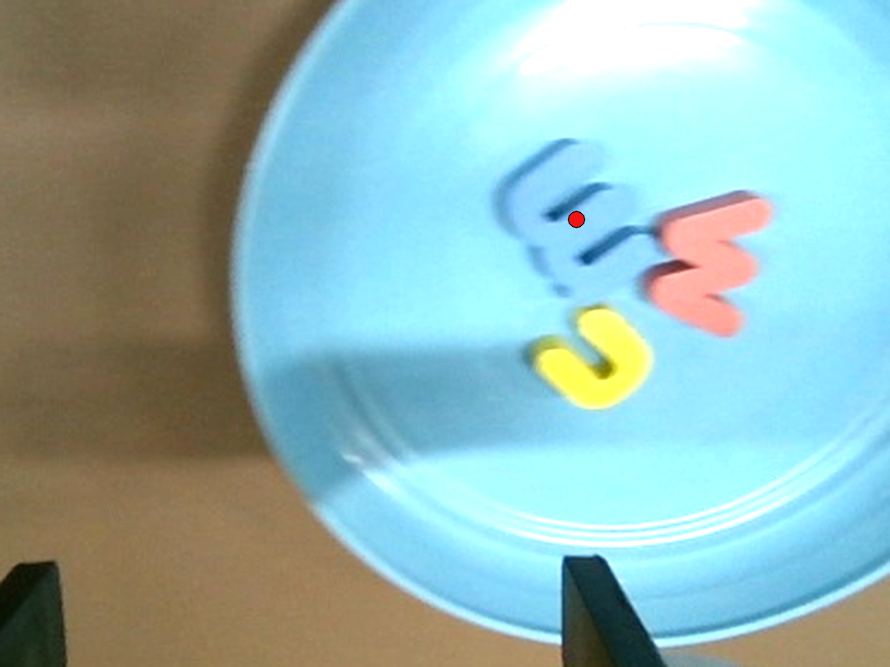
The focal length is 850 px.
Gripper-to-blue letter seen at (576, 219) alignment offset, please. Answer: 59 millimeters right and 65 millimeters up, then it's aligned.
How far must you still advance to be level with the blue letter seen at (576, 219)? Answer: I'd say 40 millimeters.
